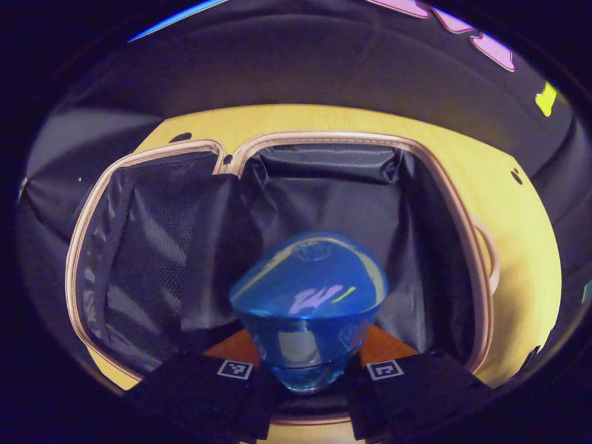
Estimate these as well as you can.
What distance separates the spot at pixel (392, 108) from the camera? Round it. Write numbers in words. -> Thirty-three centimetres
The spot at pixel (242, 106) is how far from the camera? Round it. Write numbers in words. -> Thirty-eight centimetres
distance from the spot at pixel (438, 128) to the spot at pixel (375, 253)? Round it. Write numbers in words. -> Forty-three centimetres
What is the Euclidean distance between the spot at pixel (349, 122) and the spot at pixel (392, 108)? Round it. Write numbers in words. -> Twelve centimetres
